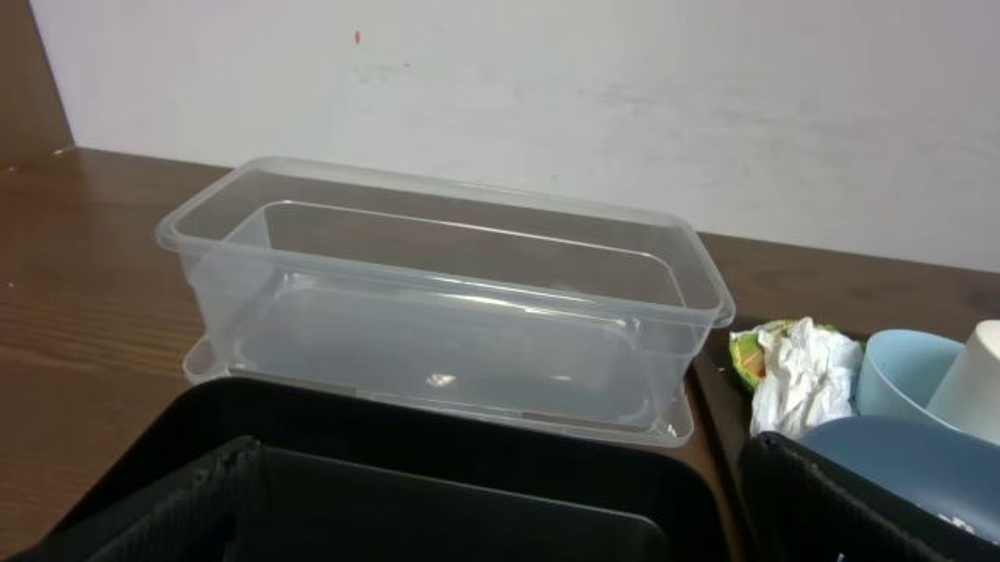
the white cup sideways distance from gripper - right 276 millimetres
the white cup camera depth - 302 millimetres
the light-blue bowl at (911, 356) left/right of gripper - right
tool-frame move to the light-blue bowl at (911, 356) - right 307 millimetres; down 145 millimetres; forward 246 millimetres
